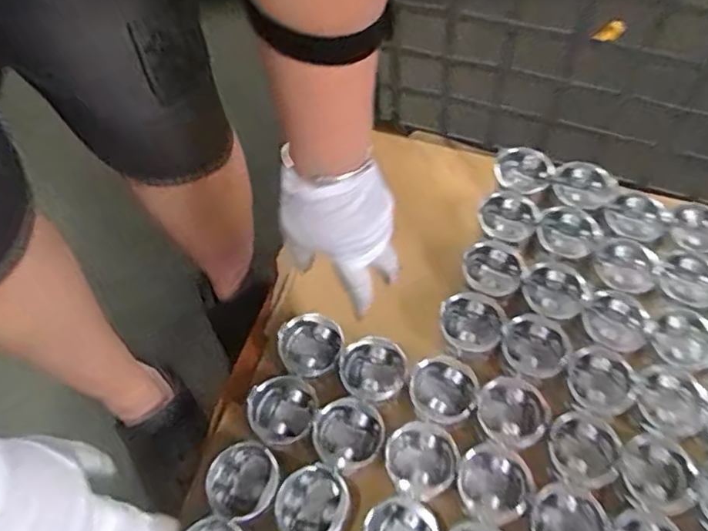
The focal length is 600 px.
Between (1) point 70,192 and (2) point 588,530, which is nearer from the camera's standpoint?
(2) point 588,530

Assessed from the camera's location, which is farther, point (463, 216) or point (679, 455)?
point (463, 216)

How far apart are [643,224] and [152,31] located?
1.866ft

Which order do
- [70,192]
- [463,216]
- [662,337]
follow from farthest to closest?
[70,192] → [463,216] → [662,337]

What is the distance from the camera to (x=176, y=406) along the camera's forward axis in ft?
2.867

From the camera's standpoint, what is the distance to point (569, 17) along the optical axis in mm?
641

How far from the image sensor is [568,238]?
713mm

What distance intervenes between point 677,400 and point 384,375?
326mm

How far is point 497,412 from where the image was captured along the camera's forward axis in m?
0.646

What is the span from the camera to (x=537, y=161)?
2.450 ft

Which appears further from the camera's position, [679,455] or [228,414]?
[228,414]

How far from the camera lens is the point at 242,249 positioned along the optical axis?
2.617ft

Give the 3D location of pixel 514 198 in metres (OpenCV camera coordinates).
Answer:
(0.198, -0.082, 0.721)

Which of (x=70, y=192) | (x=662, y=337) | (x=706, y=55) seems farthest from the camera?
(x=70, y=192)

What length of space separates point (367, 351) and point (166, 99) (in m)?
0.331

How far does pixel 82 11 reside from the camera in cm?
43.6

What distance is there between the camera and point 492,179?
0.737m

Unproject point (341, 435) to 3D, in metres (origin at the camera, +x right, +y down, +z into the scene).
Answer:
(-0.011, 0.180, 0.646)

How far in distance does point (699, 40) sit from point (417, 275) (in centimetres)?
39.2

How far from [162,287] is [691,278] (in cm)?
71.9

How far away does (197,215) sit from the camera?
28.13 inches

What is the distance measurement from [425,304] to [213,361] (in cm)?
37.8

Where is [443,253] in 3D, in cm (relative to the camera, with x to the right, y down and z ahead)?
(11.1, -1.5, 72.4)
